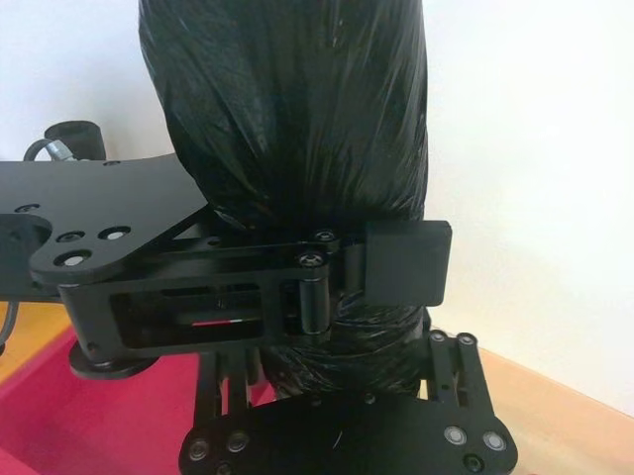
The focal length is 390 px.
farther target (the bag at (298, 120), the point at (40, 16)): The point at (40, 16)
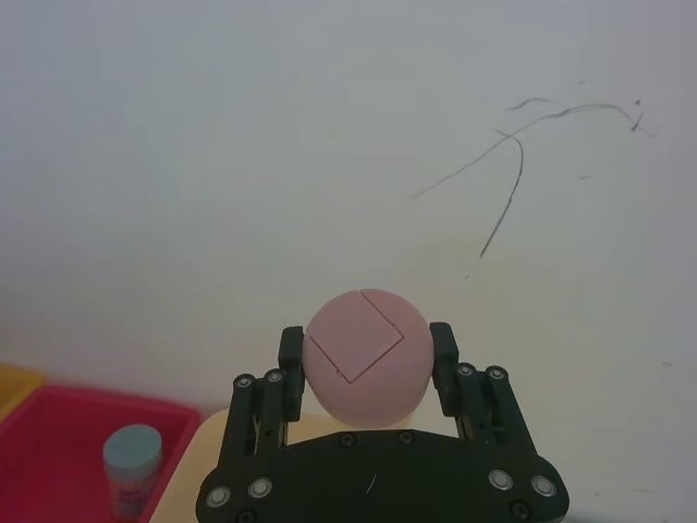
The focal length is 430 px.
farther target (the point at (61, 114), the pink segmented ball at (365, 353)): The point at (61, 114)
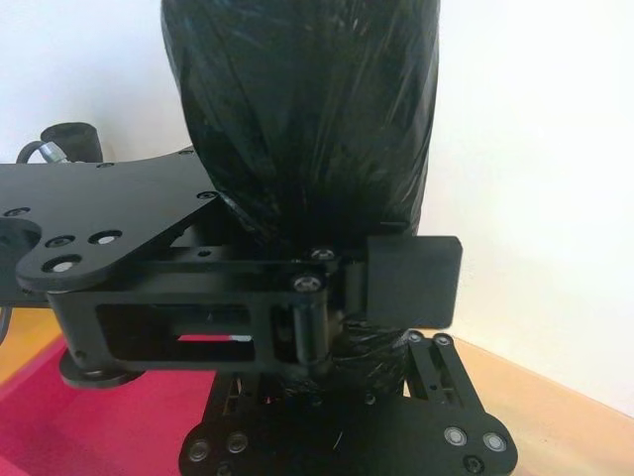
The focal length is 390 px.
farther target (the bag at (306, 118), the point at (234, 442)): The point at (234, 442)
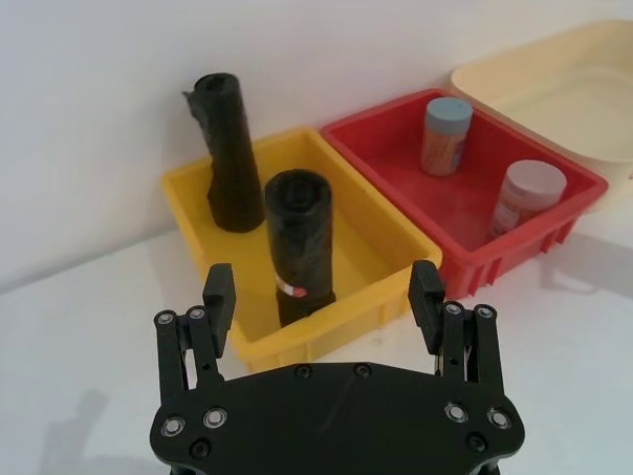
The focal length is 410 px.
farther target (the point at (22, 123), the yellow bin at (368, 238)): The yellow bin at (368, 238)
